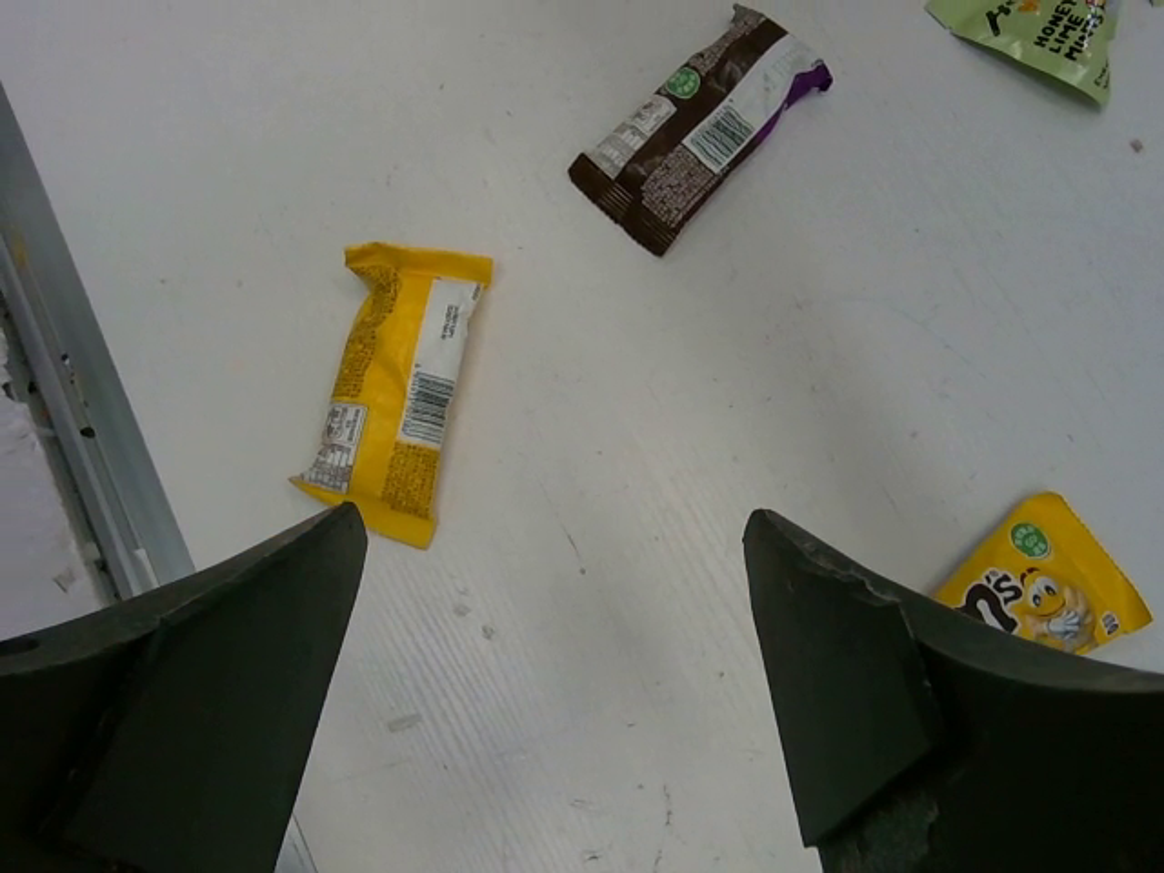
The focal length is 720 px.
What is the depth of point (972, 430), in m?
0.314
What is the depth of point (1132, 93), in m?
0.338
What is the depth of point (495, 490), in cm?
31.7
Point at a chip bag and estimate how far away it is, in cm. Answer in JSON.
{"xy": [1041, 581], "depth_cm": 28.3}
